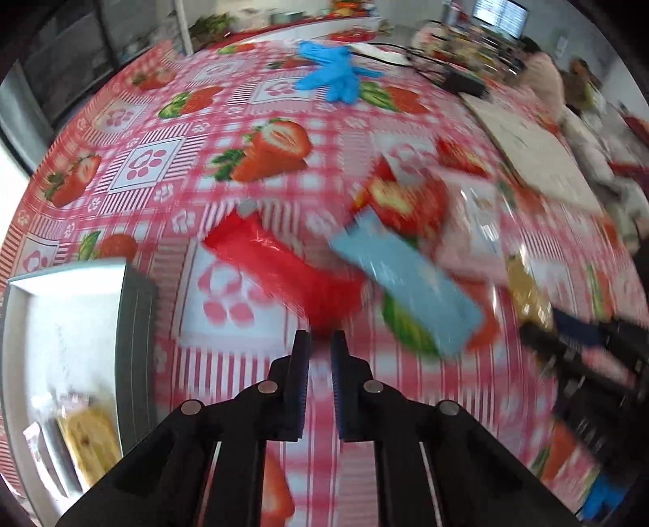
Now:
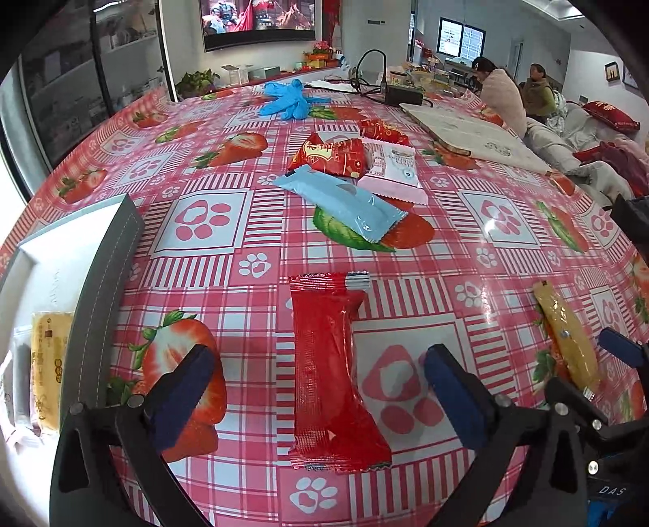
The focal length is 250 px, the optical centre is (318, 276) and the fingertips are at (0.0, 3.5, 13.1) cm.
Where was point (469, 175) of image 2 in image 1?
[537, 228]
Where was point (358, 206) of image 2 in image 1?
[438, 308]
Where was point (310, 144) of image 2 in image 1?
[380, 183]
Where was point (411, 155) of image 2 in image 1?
[492, 203]
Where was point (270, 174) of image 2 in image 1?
[322, 211]
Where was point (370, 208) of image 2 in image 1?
[450, 311]
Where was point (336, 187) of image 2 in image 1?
[414, 271]
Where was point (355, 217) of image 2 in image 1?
[433, 323]
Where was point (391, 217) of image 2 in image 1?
[469, 323]
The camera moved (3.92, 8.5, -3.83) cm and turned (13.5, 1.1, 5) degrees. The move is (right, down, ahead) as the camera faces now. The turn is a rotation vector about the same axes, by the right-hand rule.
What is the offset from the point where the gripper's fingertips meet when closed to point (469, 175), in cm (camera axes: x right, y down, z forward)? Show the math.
Match in image 1: (537, 228)
Lens distortion: significant, but it mostly cancels in the depth
Corrected for the turn = (537, 228) rotated by (-13.5, -1.1, -5) degrees = (521, 270)
Shift in y = 270 - 175 = 95 px
Pixels from centre = 270 - 276 = -6 px
Depth = (focal length * move down - pixels from centre * move ahead) / shift = (250 * 8.5 - (-6) * (-3.83)) / 95 = (2125 - 22.98) / 95 = 2102.02 / 95 = 22.1 cm
Right of the camera ~ 16.5 cm
Down from the camera ~ -11.1 cm
From the fingertips = (right, down, depth) - fingertips = (16.5, -11.1, 22.1) - (0.0, 3.5, 13.1) = (16.5, -14.6, 9.0) cm
Between the fingers? no
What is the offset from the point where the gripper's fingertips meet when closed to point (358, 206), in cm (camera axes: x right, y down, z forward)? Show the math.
Match in image 1: (438, 308)
Lens distortion: small
Corrected for the turn = (438, 308) rotated by (-13.5, -1.1, -5) degrees = (444, 359)
Shift in y = 359 - 206 = 153 px
Pixels from centre = 359 - 276 = 83 px
Depth = (focal length * move down - pixels from centre * move ahead) / shift = (250 * 8.5 - 83 * (-3.83)) / 153 = (2125 - (-317.89)) / 153 = 2442.89 / 153 = 16.0 cm
Right of the camera ~ 2.6 cm
Down from the camera ~ -4.6 cm
From the fingertips = (right, down, depth) - fingertips = (2.6, -4.6, 16.0) - (0.0, 3.5, 13.1) = (2.6, -8.1, 2.9) cm
Between the fingers? no
